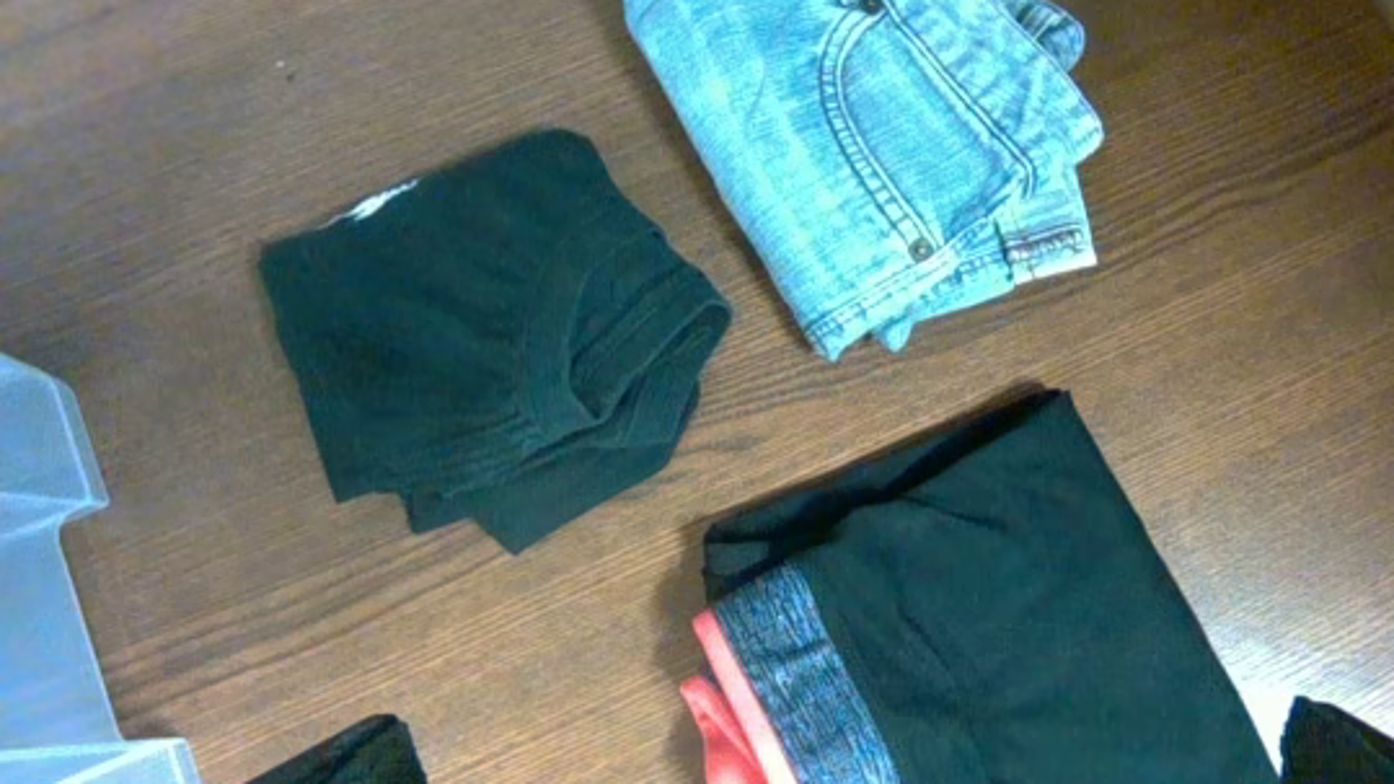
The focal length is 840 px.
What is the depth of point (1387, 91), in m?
0.41
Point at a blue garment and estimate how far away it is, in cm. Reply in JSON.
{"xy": [890, 120], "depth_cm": 35.2}
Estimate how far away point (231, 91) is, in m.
0.39
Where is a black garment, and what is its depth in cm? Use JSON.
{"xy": [1035, 668], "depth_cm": 33.4}
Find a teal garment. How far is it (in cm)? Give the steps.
Pixel: (500, 319)
Opposite edges: (315, 429), (690, 268)
Apparent size = √((690 - 315)² + (429 - 268)²) = 408 px
Physical size ≈ 16.3 cm
Distance from the camera = focal length · physical size / apparent size = 840 · 16.3 / 408 = 33.6 cm
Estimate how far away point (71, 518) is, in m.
0.35
